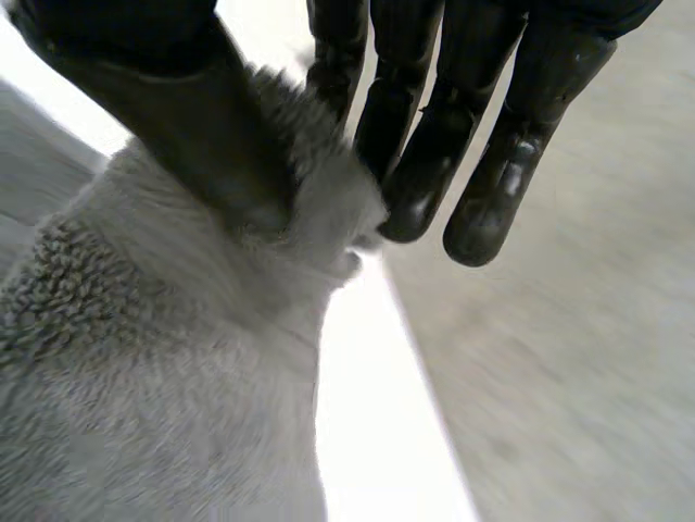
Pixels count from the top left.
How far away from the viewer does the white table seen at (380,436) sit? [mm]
511 mm
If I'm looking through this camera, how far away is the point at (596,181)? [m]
0.559 m
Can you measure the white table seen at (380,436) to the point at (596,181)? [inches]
16.9 in
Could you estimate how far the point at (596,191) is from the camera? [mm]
557 mm
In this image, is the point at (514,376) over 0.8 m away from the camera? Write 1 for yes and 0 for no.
0
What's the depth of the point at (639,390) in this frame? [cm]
49.6 cm
